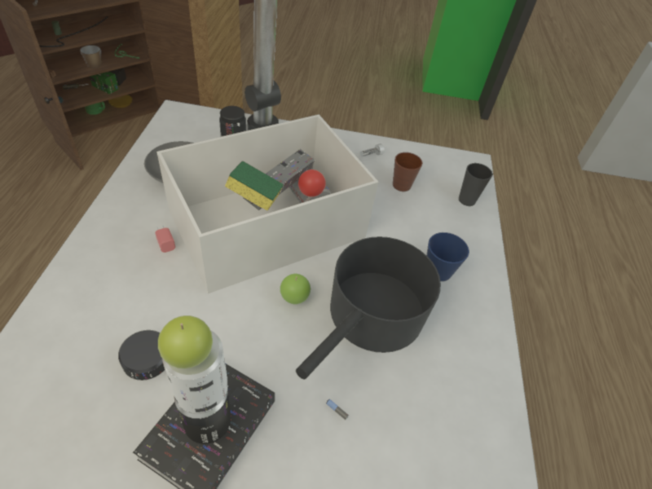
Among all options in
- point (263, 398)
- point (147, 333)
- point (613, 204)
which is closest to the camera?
point (263, 398)

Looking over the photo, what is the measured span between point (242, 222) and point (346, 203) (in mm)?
229

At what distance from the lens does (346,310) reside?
2.813 ft

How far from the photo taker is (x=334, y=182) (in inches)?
45.09

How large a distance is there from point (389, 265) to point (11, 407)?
724mm

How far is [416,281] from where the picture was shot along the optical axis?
3.228 feet

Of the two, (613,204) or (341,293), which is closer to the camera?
(341,293)

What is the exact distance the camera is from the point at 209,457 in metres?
0.719

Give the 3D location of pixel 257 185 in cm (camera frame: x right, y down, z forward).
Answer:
(-13.5, -11.7, 93.7)

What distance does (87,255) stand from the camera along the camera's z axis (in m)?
0.992

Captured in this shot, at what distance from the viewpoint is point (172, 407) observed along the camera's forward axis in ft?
2.506

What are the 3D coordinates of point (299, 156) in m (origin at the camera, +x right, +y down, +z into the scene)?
(-0.061, -0.204, 1.091)

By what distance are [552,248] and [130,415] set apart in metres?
1.923

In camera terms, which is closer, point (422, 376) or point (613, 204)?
point (422, 376)

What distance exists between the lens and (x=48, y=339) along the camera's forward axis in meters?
0.859

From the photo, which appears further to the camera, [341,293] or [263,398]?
[341,293]

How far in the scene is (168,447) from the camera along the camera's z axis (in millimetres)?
723

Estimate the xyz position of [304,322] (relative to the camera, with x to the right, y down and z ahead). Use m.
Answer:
(-0.043, 0.154, 0.935)

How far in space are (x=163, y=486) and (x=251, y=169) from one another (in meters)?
0.584

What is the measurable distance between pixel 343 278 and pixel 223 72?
150.9cm

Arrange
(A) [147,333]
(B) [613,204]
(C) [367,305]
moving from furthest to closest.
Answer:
(B) [613,204] > (C) [367,305] > (A) [147,333]

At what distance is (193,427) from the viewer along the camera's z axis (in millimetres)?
679

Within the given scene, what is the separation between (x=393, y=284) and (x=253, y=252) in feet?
1.007
